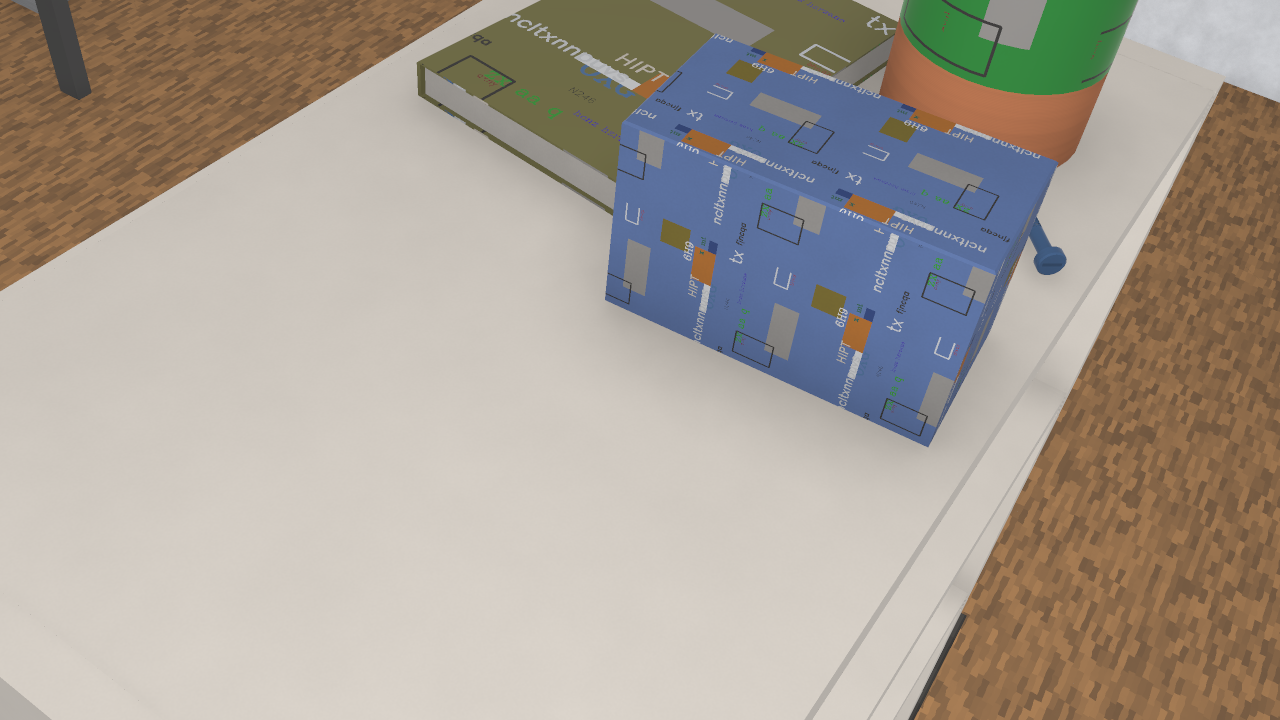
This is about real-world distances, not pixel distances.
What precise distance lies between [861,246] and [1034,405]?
384mm

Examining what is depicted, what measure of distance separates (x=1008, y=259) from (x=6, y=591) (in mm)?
300

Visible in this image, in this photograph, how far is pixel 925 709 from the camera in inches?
72.66

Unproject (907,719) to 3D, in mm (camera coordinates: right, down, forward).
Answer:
(215, 289, 1013)

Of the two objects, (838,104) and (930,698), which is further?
(930,698)

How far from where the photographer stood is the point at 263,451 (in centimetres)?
38.5

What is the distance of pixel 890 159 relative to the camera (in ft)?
1.275

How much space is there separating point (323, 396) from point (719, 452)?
128 mm

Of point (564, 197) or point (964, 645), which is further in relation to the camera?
point (964, 645)

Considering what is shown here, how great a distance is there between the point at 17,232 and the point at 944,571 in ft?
7.277

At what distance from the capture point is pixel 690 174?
0.390m

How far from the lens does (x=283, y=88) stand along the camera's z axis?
2.770 m

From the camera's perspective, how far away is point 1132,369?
238.9 centimetres

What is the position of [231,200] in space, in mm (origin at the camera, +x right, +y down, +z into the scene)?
(-151, -59, 465)

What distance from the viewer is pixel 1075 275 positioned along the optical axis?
47.9 cm

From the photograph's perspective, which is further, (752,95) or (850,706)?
(850,706)

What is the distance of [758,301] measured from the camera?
16.06 inches

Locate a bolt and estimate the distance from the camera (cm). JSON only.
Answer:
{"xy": [1046, 252], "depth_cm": 47.0}
